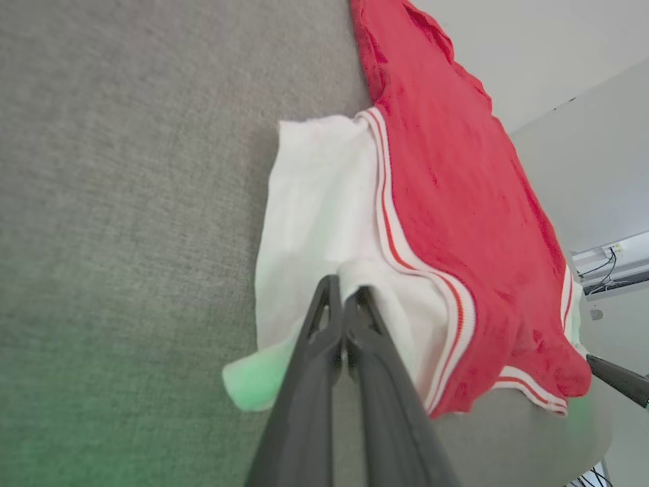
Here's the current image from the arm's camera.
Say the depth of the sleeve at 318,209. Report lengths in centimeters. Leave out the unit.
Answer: 13.3
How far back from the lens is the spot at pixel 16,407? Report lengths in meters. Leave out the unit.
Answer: 0.083
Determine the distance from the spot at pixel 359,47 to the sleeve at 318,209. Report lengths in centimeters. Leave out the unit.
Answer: 13.2
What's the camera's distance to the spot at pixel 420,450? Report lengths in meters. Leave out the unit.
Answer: 0.053
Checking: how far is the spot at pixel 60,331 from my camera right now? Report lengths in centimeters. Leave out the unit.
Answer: 9.0
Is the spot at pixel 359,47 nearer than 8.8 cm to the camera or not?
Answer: nope
